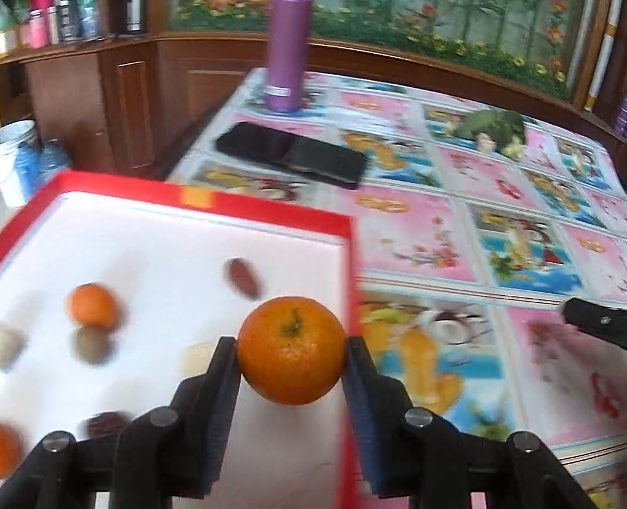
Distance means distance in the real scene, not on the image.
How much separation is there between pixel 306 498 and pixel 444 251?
0.239 meters

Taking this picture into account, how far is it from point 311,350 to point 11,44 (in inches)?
77.50

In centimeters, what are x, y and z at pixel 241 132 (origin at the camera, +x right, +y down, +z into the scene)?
(-8.4, -14.5, 41.2)

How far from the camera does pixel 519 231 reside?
0.362 meters

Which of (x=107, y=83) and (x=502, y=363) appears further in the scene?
(x=107, y=83)

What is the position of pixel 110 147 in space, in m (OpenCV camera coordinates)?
(-0.850, -0.456, 1.336)

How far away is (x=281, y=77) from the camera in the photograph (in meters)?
0.486

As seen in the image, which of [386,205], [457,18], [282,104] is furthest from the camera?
[457,18]

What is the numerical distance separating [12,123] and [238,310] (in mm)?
1990

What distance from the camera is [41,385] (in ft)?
0.512

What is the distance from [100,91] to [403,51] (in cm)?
118.8

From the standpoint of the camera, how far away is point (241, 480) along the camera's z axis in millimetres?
153

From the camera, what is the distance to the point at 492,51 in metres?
1.204

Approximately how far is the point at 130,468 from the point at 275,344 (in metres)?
0.053

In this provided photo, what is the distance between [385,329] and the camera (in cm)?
24.5

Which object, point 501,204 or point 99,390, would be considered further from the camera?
point 501,204

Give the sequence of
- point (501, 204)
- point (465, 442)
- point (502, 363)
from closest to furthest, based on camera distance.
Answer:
point (465, 442)
point (502, 363)
point (501, 204)

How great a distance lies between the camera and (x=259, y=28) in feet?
3.894

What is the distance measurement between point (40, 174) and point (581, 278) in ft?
5.704

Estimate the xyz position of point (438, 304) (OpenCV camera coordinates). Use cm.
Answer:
(9.6, 3.8, 26.8)

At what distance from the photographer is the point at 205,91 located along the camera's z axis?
52.11 inches

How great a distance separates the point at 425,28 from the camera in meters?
1.182

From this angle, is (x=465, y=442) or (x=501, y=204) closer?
(x=465, y=442)
